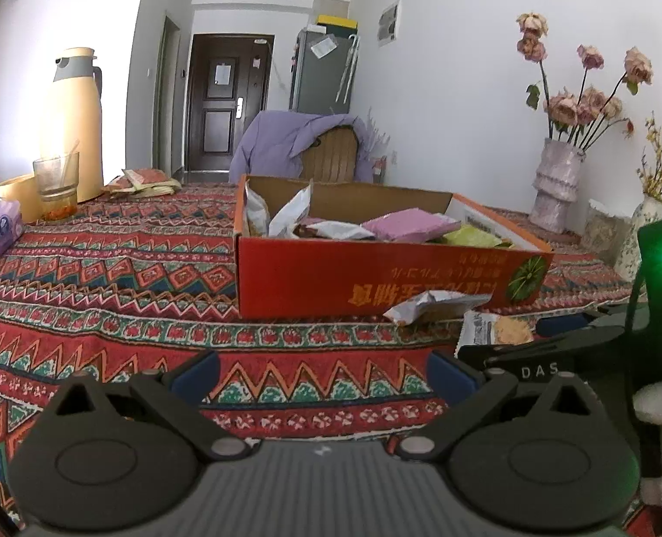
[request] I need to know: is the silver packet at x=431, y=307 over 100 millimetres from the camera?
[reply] Yes
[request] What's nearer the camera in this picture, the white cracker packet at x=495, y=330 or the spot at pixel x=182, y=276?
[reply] white cracker packet at x=495, y=330
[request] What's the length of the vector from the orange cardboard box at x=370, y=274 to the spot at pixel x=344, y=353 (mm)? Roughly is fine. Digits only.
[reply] 63
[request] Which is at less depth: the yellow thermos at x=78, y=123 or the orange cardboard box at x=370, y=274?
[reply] orange cardboard box
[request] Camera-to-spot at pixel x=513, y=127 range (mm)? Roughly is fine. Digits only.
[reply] 968
